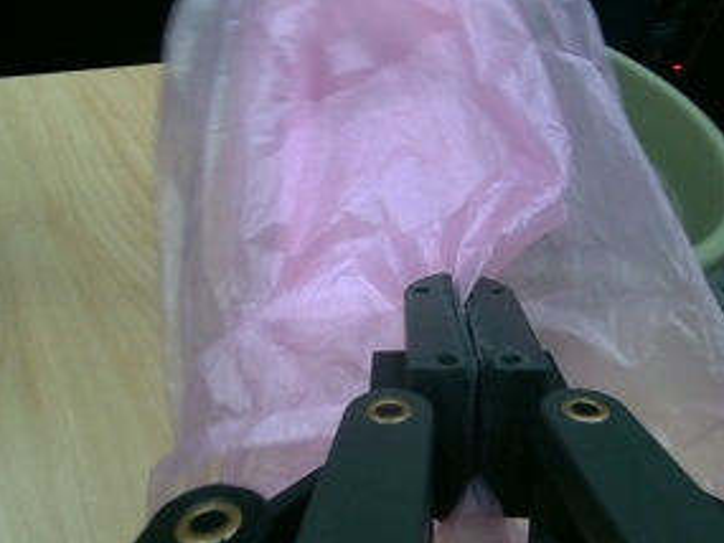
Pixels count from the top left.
### Based on this photo, what's the distance between the point at (115, 392) and the point at (356, 534)?
1) 43.8 centimetres
2) 62.4 centimetres
3) 30.8 centimetres
3

### Based on this photo, what's the distance between the point at (100, 508) and the point at (87, 445)?
1) 1.1 centimetres
2) 1.6 centimetres
3) 3.6 centimetres
4) 2.4 centimetres
3

### Based on this photo, what's the distance between the point at (11, 128) and the point at (138, 196)?
1) 13.6 centimetres
2) 6.5 centimetres
3) 28.3 centimetres
1

### 2.5 centimetres — is the point at (356, 534) closer than that to the camera?
1) No
2) Yes
1

### Could you estimate how far the point at (115, 392) is from the camera?
1) 32.3 centimetres
2) 64.6 centimetres
3) 16.1 centimetres
1

### Seen from the camera, which is farther off, the point at (11, 128) or the point at (87, 445)?
1) the point at (11, 128)
2) the point at (87, 445)
1

### Depth reading at the point at (138, 196)?
1) 44.0 centimetres
2) 26.4 centimetres
3) 122.5 centimetres
4) 73.4 centimetres
1

### Tell me the distance from the viewpoint to the point at (623, 59).
1) 54.5 centimetres
2) 13.9 centimetres
3) 27.6 centimetres
4) 7.1 centimetres
3

